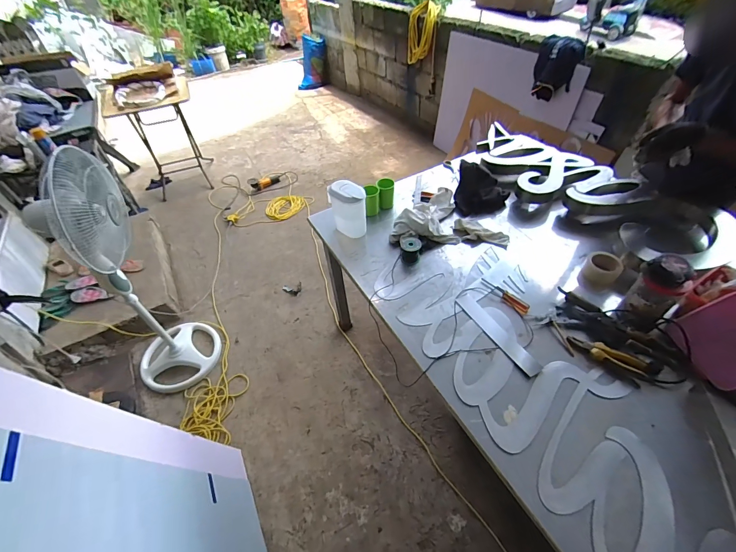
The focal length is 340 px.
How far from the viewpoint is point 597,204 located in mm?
1265

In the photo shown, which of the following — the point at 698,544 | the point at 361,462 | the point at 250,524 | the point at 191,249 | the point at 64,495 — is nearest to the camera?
the point at 698,544

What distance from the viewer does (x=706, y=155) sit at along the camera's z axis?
44.24 inches

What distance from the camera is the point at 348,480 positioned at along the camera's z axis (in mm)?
1431

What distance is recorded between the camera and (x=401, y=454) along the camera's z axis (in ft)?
4.88

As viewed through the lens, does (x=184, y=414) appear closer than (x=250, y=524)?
No

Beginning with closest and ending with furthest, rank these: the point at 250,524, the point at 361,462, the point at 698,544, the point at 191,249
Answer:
the point at 698,544, the point at 250,524, the point at 361,462, the point at 191,249

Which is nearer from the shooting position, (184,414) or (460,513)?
(460,513)

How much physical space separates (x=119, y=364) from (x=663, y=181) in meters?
2.70

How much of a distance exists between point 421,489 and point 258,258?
1733 millimetres

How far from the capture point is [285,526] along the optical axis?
1.33 meters

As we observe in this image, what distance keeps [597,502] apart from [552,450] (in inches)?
4.49

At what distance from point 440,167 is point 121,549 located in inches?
65.64

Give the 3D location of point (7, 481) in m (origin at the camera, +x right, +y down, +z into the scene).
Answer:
(-0.693, 0.396, 0.650)

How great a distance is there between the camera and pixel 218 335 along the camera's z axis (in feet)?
6.39

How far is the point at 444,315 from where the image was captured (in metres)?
1.04

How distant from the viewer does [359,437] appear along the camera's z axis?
1543mm

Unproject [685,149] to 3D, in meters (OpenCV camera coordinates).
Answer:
(1.069, -0.425, 1.137)

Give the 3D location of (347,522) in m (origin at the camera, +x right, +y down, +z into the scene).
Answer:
(-0.080, 0.968, 1.324)

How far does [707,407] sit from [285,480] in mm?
1428

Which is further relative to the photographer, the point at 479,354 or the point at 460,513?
the point at 460,513

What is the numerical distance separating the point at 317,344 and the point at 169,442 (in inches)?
33.98

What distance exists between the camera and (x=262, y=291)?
218.4 cm
